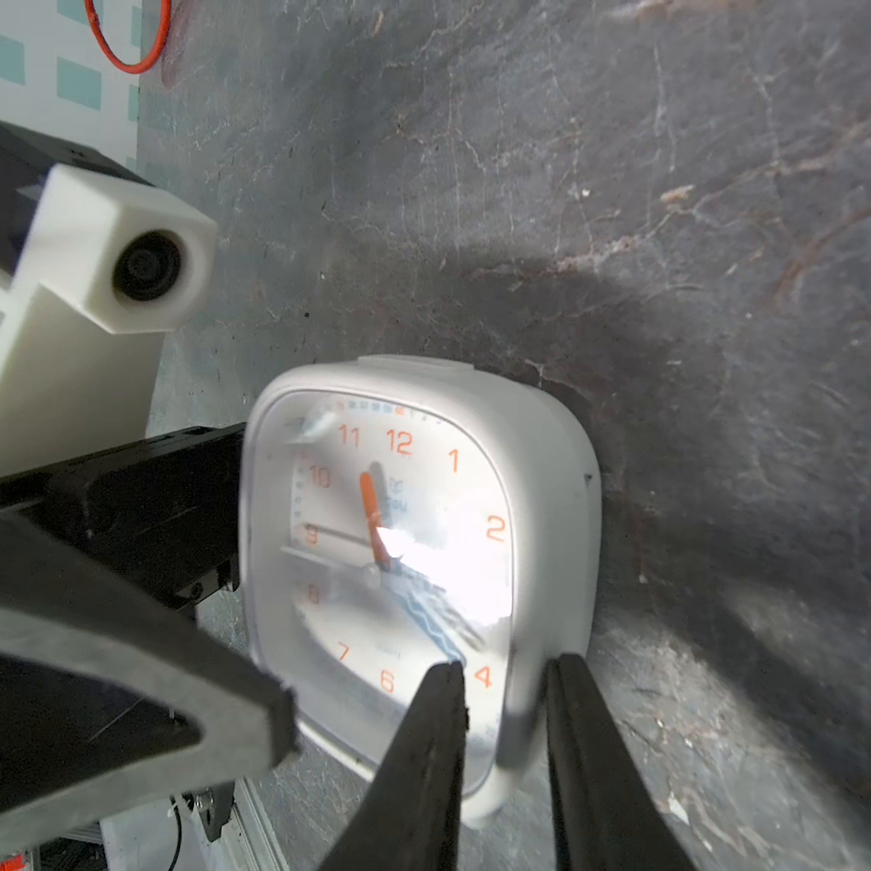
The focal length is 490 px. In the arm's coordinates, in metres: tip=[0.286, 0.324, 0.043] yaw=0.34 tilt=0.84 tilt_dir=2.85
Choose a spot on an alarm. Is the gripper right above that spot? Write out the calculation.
Alarm: at (423, 473)
Spot straight below the gripper: (510, 699)
Offset right in the image ≈ -0.026 m
Offset up in the image ≈ 0.039 m
Image right, in the arm's axes = (cos(yaw), sin(yaw)) = (cos(0.34), sin(0.34)) = (0.943, 0.333)
Image up, in the arm's axes = (-sin(yaw), cos(yaw)) = (-0.333, 0.943)
Move = offset right × image right + offset up × image up = -0.026 × (0.943, 0.333) + 0.039 × (-0.333, 0.943) = (-0.038, 0.028) m
Target = tip + move = (0.286, 0.324) + (-0.038, 0.028) = (0.248, 0.352) m
Distance to move = √((-0.038)² + 0.028²) = 0.047 m
Lined up (within 0.02 m)? 0.047 ≥ 0.02, so no
